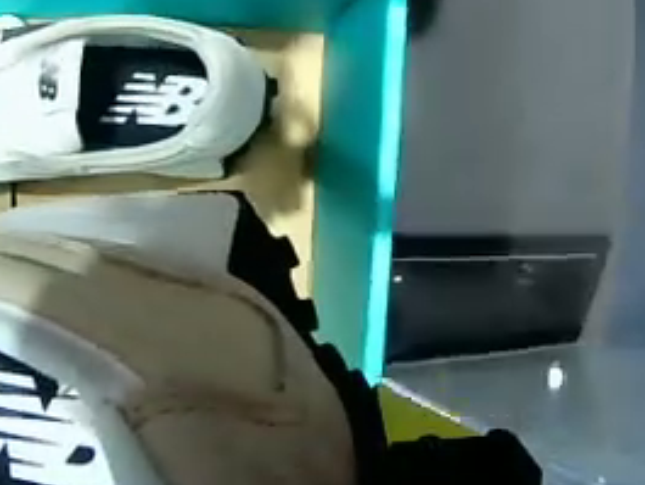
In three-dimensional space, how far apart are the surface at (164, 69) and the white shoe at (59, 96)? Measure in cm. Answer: 7.5 cm.
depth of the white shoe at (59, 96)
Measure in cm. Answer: 20.9 cm.
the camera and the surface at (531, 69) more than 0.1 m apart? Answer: Yes.
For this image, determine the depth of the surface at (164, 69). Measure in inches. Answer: 10.6 in.
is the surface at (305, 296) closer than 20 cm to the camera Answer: No.
